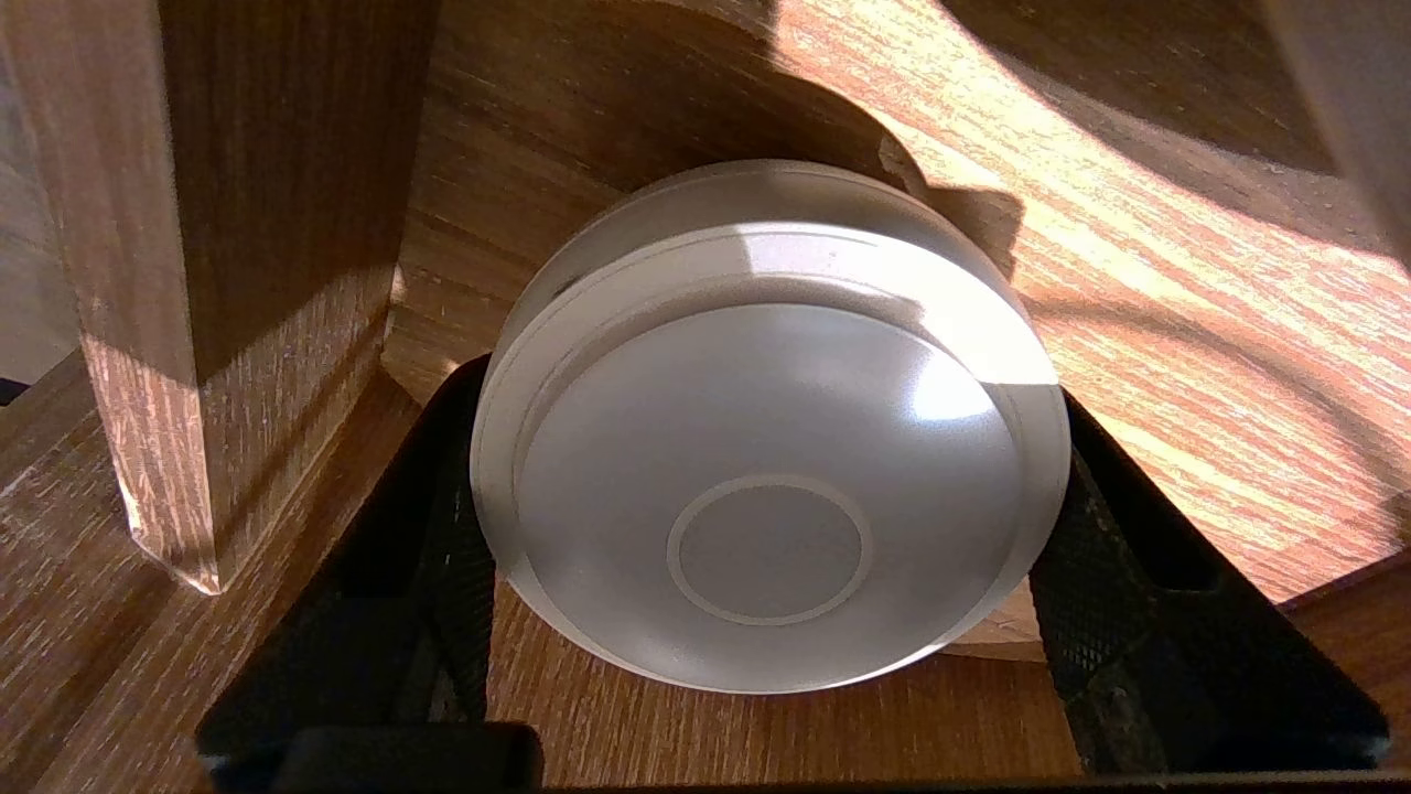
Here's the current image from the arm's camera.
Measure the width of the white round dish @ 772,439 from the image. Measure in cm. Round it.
7 cm
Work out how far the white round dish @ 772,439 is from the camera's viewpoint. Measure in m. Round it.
0.08 m
